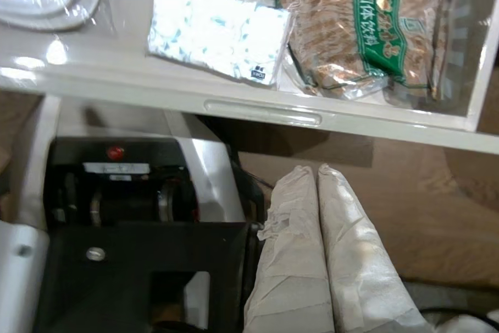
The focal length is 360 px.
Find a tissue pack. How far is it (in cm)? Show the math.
Position in the image: (217, 32)
Endpoints: (152, 20), (283, 48)
Apparent size = sqrt((283 - 152)^2 + (48 - 20)^2) = 134 px
True size ≈ 18.7 cm
Depth = focal length * true size / apparent size = 360 * 18.7 / 134 = 50.2 cm
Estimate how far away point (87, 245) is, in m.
0.33
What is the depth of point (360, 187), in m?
1.00
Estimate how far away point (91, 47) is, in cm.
52.8
